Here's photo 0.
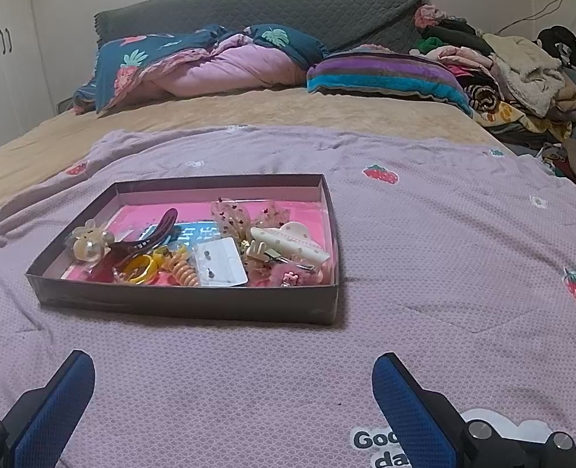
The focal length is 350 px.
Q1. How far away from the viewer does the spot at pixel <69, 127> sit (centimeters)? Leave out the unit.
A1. 117.3

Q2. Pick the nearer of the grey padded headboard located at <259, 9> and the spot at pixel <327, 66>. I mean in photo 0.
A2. spot at pixel <327, 66>

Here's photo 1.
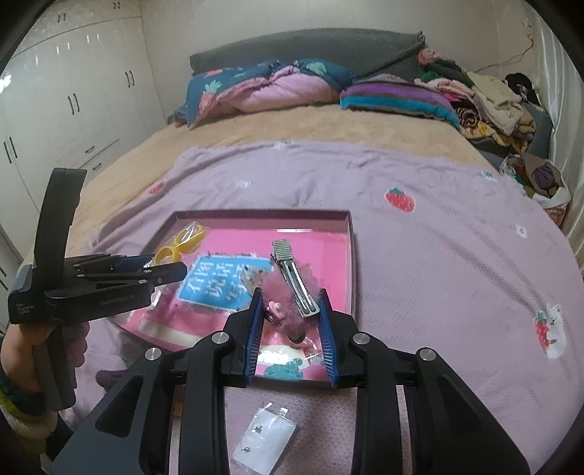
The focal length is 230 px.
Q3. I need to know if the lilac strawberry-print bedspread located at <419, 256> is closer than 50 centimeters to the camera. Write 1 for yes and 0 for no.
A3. 1

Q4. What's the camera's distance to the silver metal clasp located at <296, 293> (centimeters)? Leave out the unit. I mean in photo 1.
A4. 11.3

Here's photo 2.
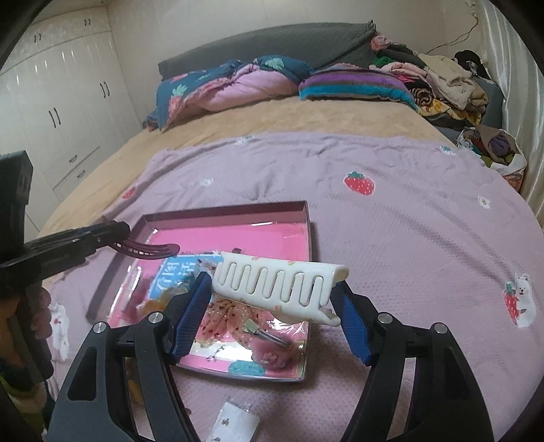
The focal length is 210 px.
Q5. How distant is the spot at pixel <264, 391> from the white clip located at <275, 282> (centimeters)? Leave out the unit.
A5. 14.2

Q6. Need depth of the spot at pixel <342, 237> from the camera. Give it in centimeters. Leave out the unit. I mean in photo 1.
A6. 32.0

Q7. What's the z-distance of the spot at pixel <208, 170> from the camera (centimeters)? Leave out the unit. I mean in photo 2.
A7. 47.6

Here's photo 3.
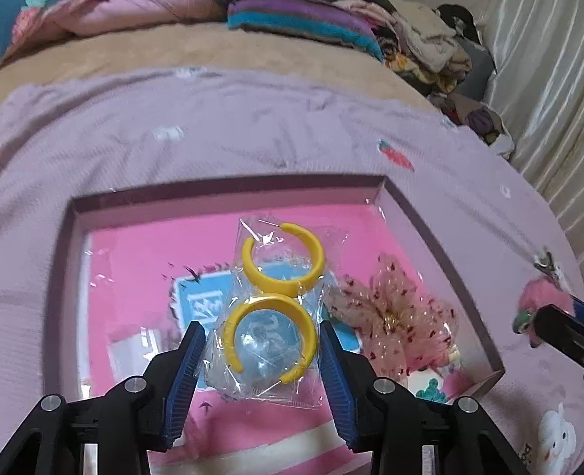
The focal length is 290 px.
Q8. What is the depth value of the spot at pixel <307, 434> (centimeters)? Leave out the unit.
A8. 15.2

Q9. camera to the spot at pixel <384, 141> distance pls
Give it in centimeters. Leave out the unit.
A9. 42.5

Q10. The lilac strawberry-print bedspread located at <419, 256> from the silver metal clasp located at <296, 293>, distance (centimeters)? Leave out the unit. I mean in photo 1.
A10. 23.3

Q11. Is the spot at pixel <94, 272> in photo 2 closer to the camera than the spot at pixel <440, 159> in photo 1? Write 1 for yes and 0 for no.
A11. 1

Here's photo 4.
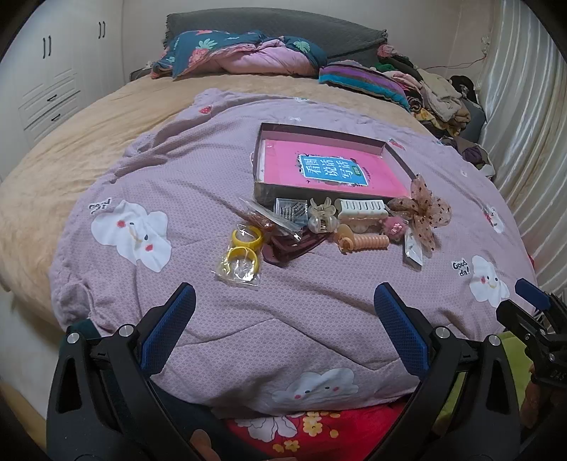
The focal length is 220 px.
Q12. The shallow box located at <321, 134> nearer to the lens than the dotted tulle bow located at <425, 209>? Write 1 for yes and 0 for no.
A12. 0

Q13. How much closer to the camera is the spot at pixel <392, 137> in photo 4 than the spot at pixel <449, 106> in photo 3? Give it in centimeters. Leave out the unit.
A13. 75.7

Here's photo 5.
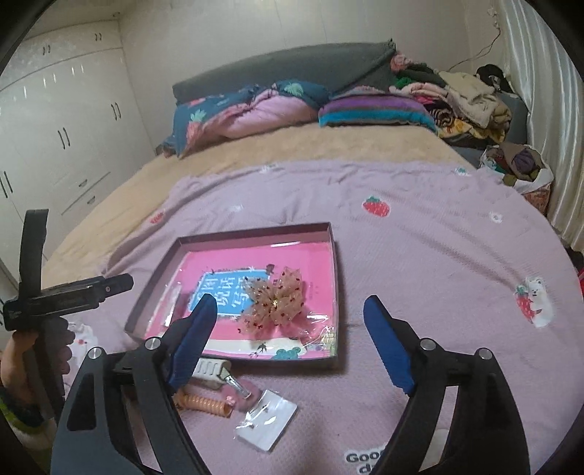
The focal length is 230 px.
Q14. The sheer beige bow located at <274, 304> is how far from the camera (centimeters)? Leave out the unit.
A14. 26.9

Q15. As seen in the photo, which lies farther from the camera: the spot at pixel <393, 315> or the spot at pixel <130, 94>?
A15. spot at pixel <130, 94>

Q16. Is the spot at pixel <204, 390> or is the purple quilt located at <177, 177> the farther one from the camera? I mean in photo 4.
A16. purple quilt located at <177, 177>

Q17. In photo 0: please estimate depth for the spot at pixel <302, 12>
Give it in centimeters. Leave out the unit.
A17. 178.8

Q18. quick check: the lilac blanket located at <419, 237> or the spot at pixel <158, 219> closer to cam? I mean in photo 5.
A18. lilac blanket located at <419, 237>

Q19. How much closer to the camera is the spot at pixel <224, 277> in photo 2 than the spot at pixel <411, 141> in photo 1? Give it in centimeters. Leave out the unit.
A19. 48.8

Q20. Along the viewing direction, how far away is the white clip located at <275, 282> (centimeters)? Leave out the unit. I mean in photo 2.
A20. 9.7

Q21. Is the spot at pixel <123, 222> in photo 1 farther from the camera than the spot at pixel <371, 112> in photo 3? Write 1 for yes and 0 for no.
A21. 0

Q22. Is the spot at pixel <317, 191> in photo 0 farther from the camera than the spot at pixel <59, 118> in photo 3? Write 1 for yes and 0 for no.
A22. 1

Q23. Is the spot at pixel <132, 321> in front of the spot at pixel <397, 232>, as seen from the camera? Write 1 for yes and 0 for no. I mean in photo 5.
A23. 1

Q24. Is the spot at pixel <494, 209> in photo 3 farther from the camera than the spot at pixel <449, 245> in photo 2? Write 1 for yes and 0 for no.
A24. 1

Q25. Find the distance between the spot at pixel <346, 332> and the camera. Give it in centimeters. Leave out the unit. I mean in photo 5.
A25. 24.7

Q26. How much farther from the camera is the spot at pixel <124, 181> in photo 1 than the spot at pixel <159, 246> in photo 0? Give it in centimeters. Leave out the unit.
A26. 34.9

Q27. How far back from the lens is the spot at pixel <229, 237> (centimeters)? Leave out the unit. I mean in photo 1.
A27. 34.9

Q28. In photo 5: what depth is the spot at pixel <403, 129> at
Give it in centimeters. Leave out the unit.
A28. 86.8

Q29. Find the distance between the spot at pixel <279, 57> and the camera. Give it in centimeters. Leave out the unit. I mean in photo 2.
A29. 92.8

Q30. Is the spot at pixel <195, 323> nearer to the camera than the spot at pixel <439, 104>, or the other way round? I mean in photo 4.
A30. spot at pixel <195, 323>

